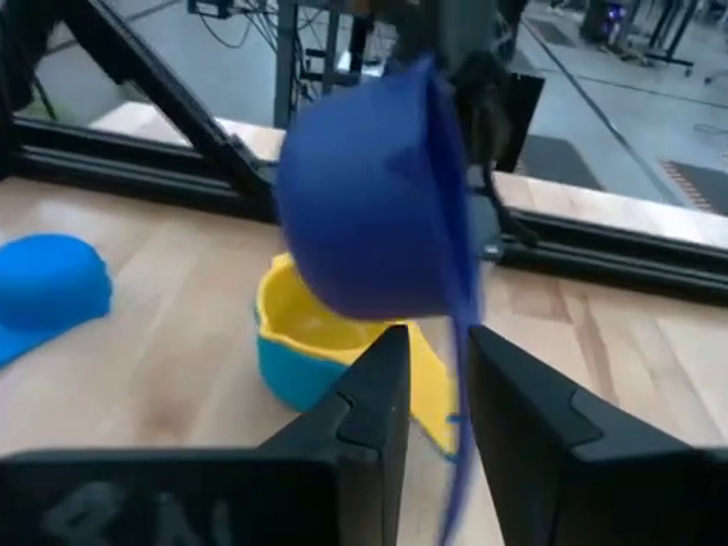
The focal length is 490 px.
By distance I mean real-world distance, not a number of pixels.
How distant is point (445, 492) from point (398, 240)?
177 millimetres

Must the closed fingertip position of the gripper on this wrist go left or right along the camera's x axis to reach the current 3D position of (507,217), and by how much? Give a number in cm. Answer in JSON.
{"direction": "right", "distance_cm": 10.8}

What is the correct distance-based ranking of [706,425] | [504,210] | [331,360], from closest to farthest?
1. [331,360]
2. [706,425]
3. [504,210]

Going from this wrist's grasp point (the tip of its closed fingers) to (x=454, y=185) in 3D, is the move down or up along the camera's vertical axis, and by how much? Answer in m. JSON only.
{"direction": "up", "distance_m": 0.046}

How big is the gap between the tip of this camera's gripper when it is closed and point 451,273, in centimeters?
2.7

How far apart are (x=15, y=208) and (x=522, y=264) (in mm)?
403

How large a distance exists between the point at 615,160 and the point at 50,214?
10.632 ft

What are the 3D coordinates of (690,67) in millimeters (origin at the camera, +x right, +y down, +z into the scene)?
(3395, -2133, 4803)

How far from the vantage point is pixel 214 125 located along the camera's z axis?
379mm

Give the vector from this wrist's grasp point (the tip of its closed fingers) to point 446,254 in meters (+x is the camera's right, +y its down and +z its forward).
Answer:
(0.004, -0.023, 0.016)

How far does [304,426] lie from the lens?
6.4 centimetres

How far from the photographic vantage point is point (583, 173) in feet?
8.95

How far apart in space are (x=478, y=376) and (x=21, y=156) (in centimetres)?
45.1

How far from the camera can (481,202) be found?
15.80 inches

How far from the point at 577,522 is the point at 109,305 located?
32.3 centimetres

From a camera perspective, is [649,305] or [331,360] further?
[649,305]

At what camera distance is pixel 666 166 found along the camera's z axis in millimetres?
3020

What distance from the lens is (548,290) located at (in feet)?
1.29

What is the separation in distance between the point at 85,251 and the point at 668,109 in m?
4.91

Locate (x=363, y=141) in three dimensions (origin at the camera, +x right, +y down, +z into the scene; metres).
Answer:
(0.000, -0.033, 0.125)

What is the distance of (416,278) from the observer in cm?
12.7

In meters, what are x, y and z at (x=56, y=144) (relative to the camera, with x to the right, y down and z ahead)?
(-0.264, -0.111, 0.436)

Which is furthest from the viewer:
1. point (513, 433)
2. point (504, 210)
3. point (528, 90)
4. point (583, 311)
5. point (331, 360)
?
point (528, 90)

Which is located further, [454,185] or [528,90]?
[528,90]

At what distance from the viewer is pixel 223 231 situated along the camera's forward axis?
15.75 inches

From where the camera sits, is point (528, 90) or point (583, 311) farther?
point (528, 90)

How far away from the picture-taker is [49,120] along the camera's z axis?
445 mm
